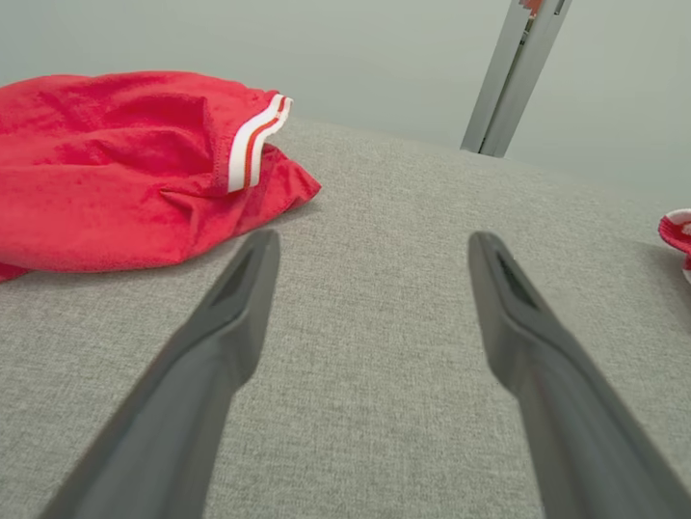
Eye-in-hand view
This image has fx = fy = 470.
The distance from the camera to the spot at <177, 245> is 238 millimeters.
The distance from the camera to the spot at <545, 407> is 69 millimeters.
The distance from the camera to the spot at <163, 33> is 664 millimeters.
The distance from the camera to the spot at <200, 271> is 242 millimeters.
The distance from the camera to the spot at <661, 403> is 230 millimeters.
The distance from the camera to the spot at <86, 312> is 215 millimeters.
